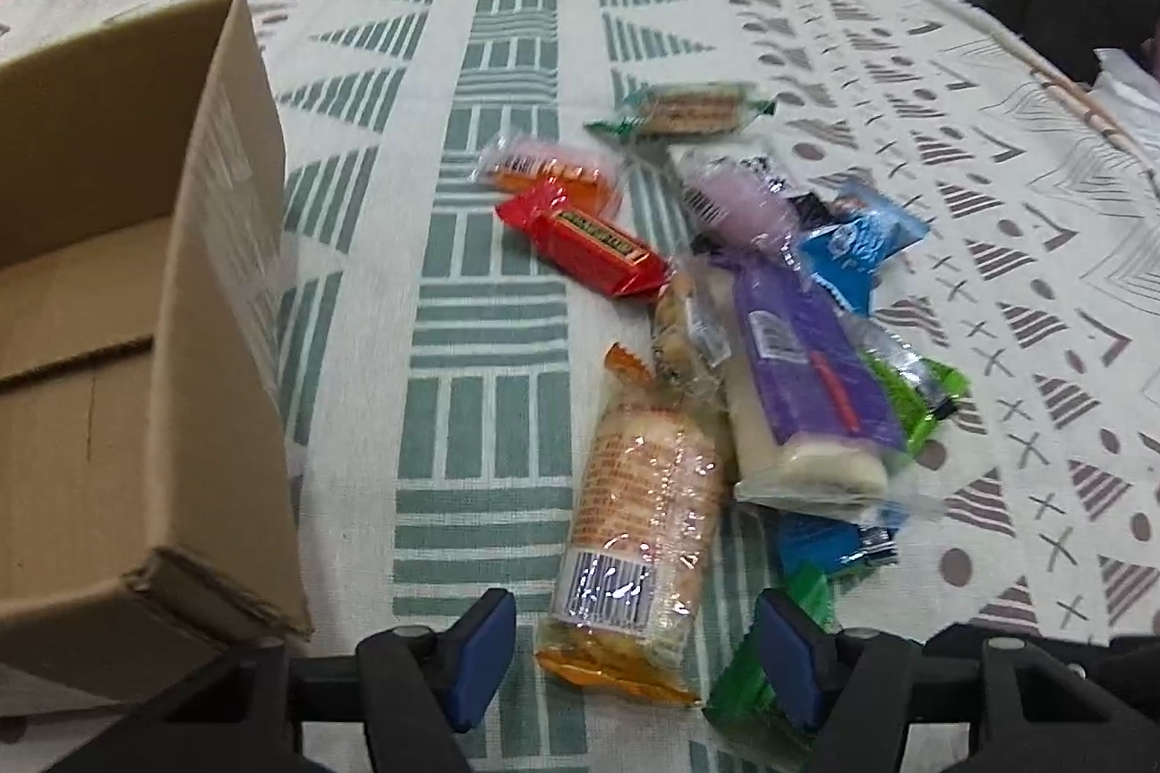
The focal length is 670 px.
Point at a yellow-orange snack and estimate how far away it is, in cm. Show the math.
Location: (651, 497)
Edges: (613, 688), (676, 393)
Size in pixels = sqrt((676 - 613)**2 + (688 - 393)**2) = 302 px
Physical size ~ 8.3 cm
Depth = focal length * physical size / size in pixels = 670 * 8.3 / 302 = 18.4 cm
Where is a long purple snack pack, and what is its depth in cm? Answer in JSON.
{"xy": [810, 377], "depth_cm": 17.7}
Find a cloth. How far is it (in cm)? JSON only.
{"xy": [442, 365], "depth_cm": 21.0}
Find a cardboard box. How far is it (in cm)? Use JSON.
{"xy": [114, 530], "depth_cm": 15.1}
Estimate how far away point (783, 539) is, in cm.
19.5
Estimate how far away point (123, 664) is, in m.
0.092
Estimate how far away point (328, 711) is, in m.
0.087
